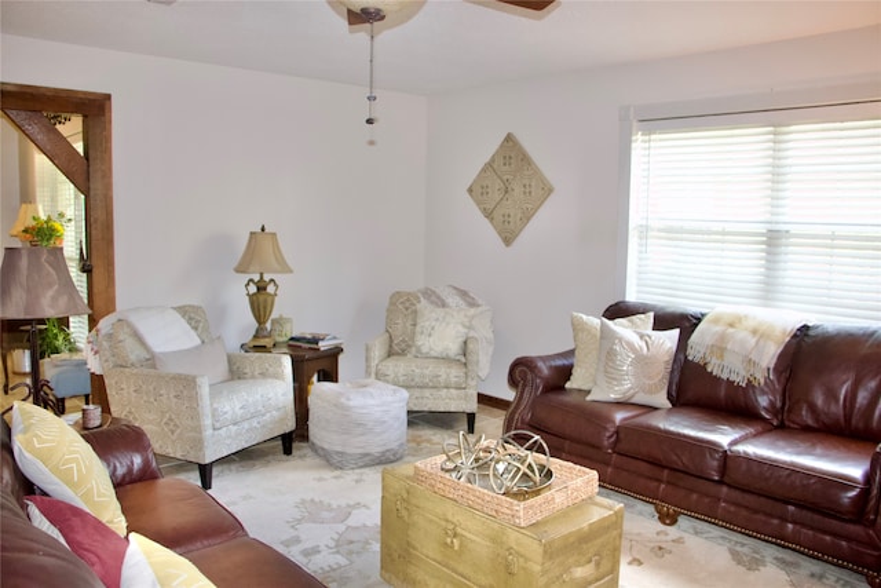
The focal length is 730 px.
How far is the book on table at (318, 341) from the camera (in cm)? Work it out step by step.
Edge pixels: (287, 342), (343, 342)
Real span ≈ 36.0 cm
Apparent span = 343 - 287 = 56 px
Depth = focal length * real span / apparent span = 730 * 36.0 / 56 = 469.3 cm
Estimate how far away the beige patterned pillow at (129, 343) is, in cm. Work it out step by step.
Edge pixels: (124, 320), (124, 367)
Real span ≈ 25.8 cm
Apparent span = 367 - 320 = 47 px
Depth = focal length * real span / apparent span = 730 * 25.8 / 47 = 400.7 cm
